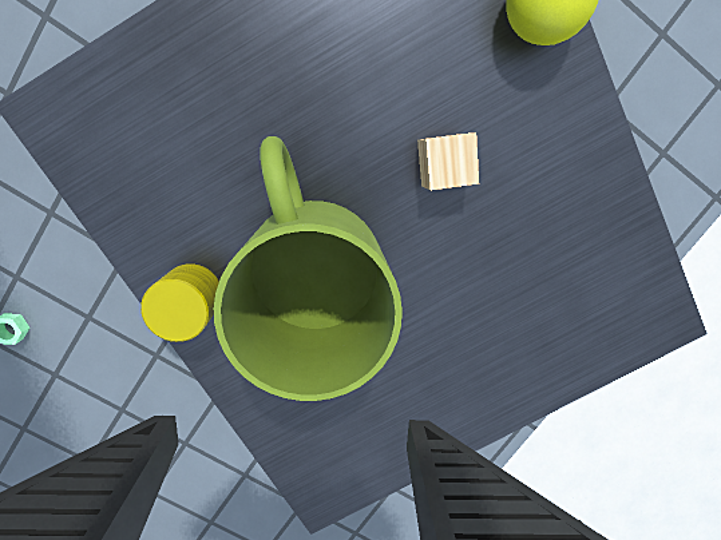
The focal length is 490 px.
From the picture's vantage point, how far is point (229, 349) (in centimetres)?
20.9

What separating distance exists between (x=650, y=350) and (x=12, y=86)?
40.6cm

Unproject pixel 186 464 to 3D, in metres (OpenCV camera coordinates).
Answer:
(-0.116, 0.130, 0.320)

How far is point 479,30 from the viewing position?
26.4 centimetres

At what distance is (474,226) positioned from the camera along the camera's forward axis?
0.952 ft

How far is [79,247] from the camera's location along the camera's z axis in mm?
281

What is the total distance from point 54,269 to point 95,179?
60mm

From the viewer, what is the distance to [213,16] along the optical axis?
255mm

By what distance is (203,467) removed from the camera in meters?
0.321

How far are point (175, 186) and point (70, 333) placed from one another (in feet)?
0.373

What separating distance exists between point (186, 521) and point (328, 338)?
177 millimetres

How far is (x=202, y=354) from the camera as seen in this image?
300mm

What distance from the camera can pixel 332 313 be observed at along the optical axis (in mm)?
294

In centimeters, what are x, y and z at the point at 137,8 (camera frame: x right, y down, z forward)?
(-11.5, -13.4, 25.4)
